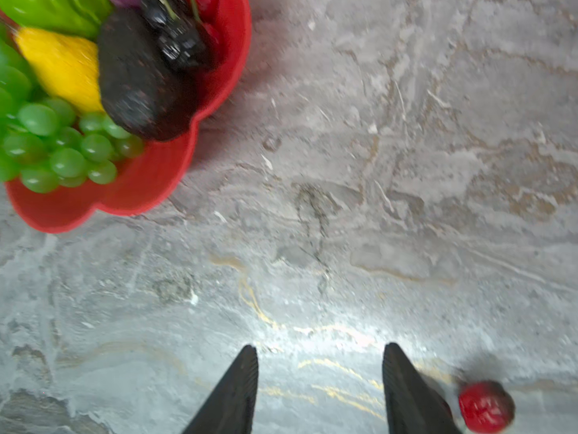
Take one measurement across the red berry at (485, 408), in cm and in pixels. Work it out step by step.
True size ≈ 2.8 cm
Edge pixels: (462, 415), (513, 400)
Size in the image = √((513 − 462)² + (415 − 400)²) = 53 px
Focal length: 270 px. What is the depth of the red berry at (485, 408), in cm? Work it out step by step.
Distance = focal length × true size / size in the image = 270 × 2.8 / 53 = 14.3 cm
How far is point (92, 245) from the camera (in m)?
0.236
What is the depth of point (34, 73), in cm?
18.0
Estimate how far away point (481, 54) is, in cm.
17.0
